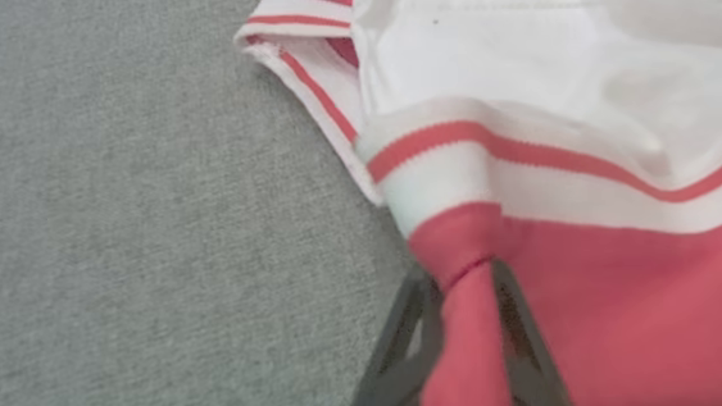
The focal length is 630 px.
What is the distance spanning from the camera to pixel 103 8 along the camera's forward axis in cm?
23.9

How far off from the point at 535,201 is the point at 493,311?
32 mm

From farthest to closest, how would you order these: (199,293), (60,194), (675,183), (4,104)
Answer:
(4,104), (60,194), (199,293), (675,183)

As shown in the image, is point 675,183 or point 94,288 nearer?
point 675,183

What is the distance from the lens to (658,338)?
10.3cm

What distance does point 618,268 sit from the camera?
0.364ft

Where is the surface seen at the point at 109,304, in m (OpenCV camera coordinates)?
(-0.057, 0.023, 0.152)

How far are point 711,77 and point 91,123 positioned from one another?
0.556ft

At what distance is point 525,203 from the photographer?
0.109m

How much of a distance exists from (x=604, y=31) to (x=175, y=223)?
120 mm

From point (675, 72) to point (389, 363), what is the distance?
109 millimetres

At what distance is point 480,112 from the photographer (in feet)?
0.348

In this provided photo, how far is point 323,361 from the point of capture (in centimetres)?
13.1

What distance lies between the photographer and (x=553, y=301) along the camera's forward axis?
0.107m

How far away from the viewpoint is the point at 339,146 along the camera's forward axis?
0.529 feet

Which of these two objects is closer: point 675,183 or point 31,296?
point 675,183

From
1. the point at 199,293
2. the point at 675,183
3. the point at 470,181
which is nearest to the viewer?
the point at 470,181

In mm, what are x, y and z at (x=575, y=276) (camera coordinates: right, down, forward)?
(39, 13, 109)

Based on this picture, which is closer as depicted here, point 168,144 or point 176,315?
point 176,315

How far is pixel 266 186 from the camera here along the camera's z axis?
163 mm

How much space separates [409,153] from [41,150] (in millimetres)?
133

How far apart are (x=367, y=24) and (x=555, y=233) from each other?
91 millimetres

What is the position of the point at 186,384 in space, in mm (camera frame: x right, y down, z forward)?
(-36, 38, 135)
